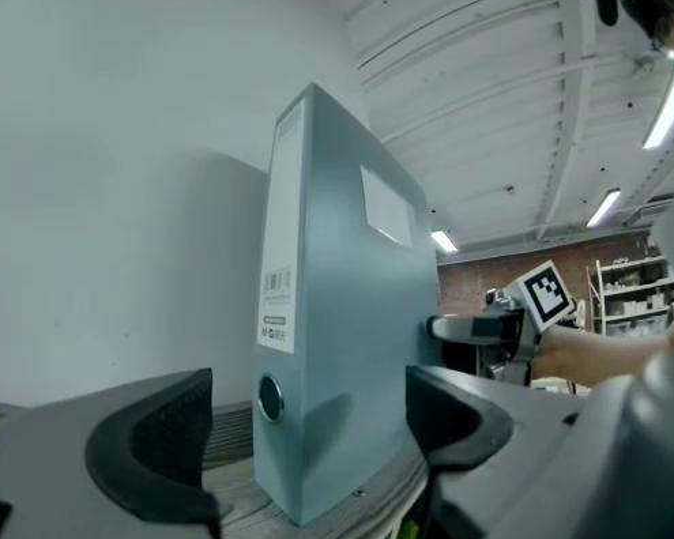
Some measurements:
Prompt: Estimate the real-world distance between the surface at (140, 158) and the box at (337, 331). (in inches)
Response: Looks like 9.5 inches.

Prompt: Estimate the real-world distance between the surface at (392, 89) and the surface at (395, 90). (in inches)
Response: Looks like 1.0 inches.

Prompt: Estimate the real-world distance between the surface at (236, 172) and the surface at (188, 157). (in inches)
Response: Looks like 2.4 inches.

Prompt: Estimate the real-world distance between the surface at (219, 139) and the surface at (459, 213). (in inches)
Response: Looks like 141.3 inches.

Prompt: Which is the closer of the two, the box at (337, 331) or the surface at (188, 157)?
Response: The box at (337, 331) sits closer.

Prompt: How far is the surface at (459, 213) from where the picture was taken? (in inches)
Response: Looks like 118.7 inches.

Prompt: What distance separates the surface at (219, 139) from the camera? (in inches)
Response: I'd estimate 8.0 inches.

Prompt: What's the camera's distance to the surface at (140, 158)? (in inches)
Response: Roughly 5.3 inches from the viewpoint.

